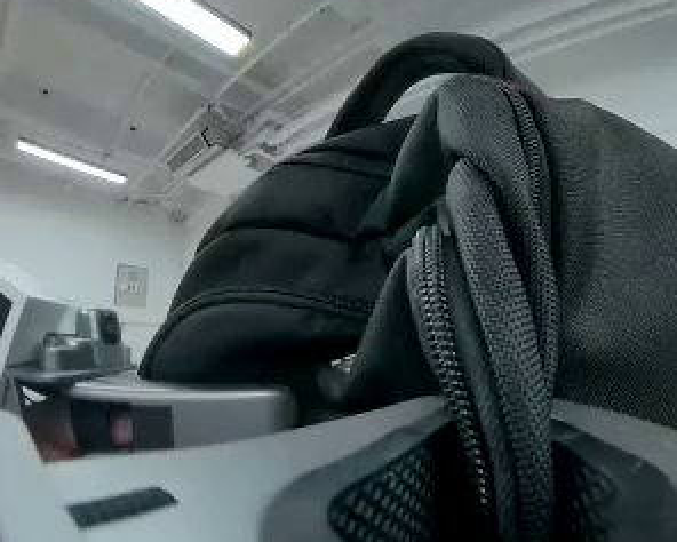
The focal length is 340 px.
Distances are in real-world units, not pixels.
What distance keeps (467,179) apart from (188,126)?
3477 millimetres

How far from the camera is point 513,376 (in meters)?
0.069

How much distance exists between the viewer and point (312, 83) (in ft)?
9.338

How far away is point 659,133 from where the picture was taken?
1.184 meters

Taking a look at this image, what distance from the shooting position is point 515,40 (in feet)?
4.819

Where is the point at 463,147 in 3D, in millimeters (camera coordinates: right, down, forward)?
(35, -37, 94)

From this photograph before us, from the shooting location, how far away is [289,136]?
2741mm

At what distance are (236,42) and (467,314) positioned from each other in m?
2.344

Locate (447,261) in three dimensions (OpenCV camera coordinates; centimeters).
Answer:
(2.7, -0.2, 8.6)

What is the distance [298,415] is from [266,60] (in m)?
3.500

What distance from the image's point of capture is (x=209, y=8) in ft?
5.531

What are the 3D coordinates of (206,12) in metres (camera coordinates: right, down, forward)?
(-0.824, -1.314, 1.685)

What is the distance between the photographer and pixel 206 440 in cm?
15.7

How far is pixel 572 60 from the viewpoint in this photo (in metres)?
1.617

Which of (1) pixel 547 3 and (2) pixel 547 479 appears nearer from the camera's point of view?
(2) pixel 547 479

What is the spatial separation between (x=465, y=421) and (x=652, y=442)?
0.045 meters

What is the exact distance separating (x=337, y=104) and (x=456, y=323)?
8.170ft

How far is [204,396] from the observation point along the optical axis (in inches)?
6.21

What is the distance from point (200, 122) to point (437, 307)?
146.41 inches
